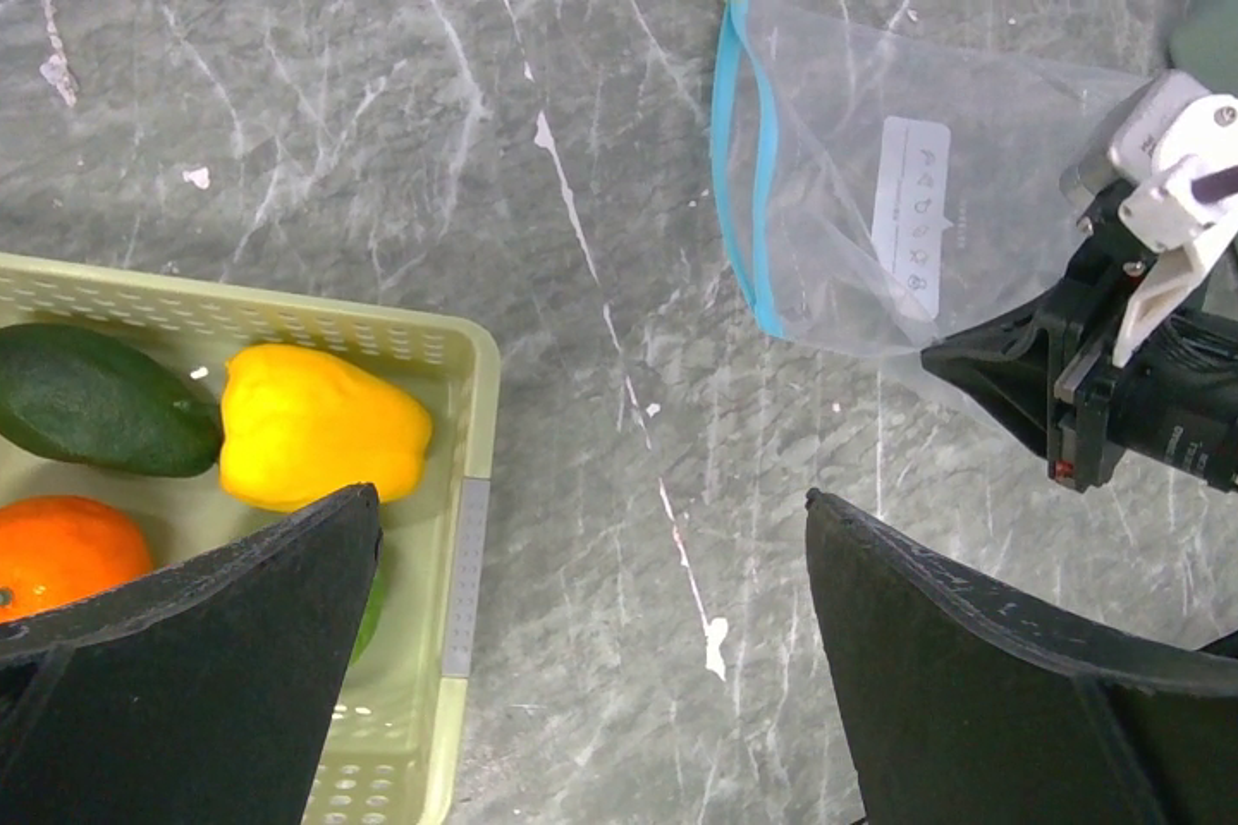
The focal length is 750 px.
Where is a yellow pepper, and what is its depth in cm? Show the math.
Pixel: (322, 421)
Endpoints: (221, 426), (431, 432)
Size in the image = √((431 − 221)² + (432 − 426)²) = 210 px
True size ≈ 8.5 cm
Distance from the camera = focal length × true size ÷ size in the image = 750 × 8.5 ÷ 210 = 30.4 cm
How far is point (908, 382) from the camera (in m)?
0.45
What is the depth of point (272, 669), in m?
0.10
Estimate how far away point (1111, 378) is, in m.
0.26
